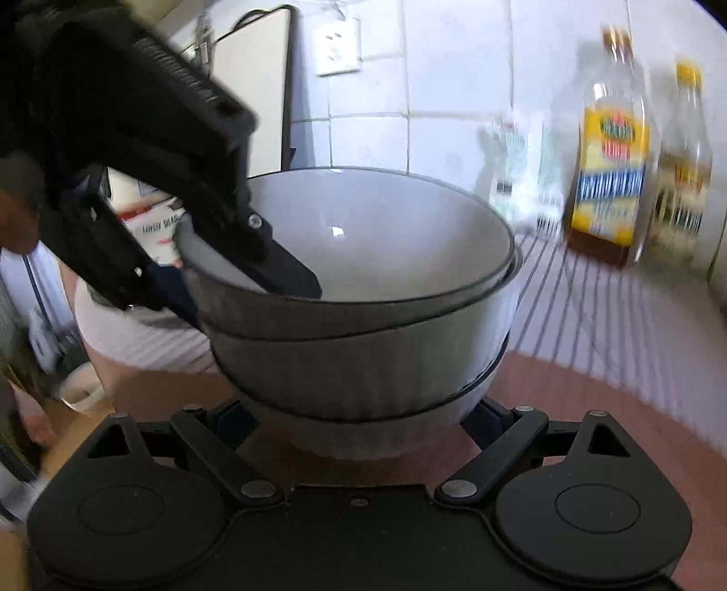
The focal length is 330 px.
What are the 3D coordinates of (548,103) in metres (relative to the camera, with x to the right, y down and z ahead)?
(0.224, -0.255, 0.295)

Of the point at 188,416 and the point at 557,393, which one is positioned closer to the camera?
the point at 188,416

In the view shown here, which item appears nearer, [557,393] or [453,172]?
[557,393]

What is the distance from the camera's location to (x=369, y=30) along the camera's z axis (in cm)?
36.0

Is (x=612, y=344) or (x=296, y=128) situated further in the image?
(x=296, y=128)

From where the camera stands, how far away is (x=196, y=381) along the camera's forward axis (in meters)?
0.189

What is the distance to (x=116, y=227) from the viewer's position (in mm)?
123

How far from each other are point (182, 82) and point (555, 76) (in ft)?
1.340

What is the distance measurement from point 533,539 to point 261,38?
0.700 metres

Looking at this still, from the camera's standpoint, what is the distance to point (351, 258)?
0.158 meters

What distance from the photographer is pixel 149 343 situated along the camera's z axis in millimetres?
220

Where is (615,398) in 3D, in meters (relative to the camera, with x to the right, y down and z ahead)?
(0.154, 0.049, 0.156)

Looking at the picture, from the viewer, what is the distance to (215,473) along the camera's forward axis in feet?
0.196

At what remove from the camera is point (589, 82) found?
9.74 inches

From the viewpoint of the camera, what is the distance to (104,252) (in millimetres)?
123

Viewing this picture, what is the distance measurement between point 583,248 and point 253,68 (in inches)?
23.92

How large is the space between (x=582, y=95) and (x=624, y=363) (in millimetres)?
310

